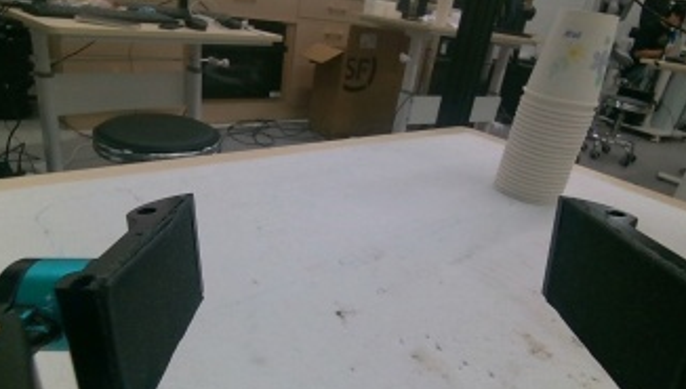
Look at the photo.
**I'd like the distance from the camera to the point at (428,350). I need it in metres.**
Roughly 0.249m.

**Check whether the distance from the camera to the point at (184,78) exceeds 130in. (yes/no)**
No.

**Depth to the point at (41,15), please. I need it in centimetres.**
Roughly 127.6cm.

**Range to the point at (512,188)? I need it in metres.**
Roughly 0.490m.

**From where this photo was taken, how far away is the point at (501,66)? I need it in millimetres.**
Roughly 2963mm.

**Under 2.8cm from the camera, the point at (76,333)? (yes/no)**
No.

